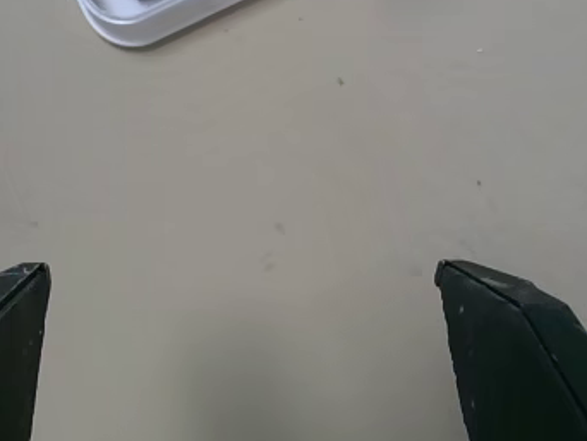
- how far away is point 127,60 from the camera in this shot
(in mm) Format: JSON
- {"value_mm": 216}
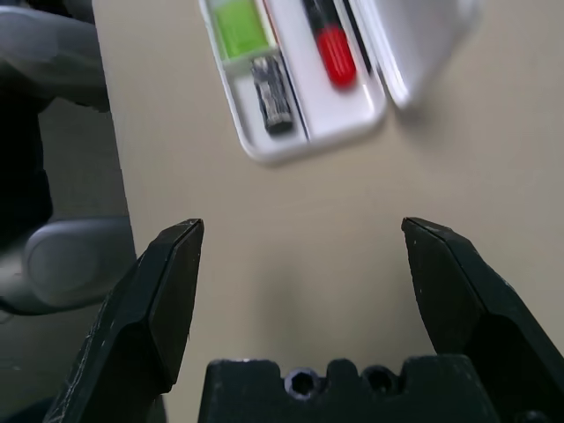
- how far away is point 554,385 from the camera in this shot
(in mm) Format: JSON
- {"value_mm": 62}
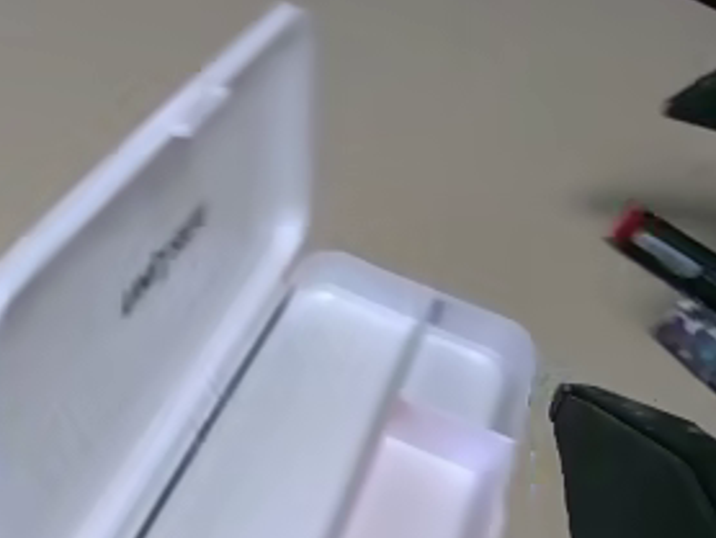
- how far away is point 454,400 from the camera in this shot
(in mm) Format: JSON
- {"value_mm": 325}
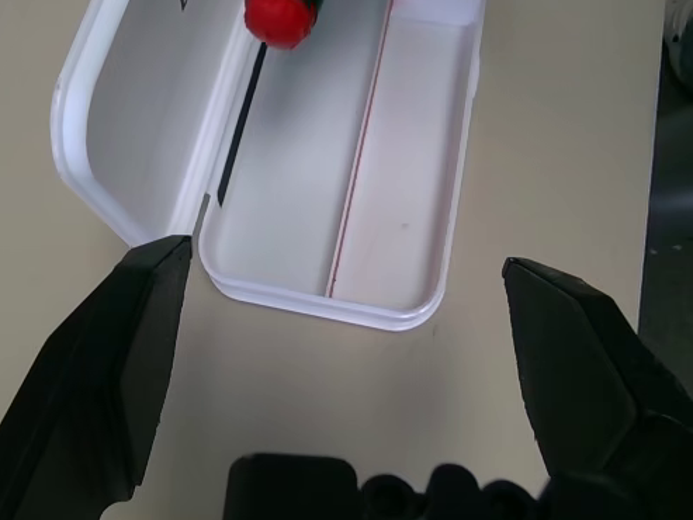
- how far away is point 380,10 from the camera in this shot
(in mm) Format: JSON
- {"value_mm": 228}
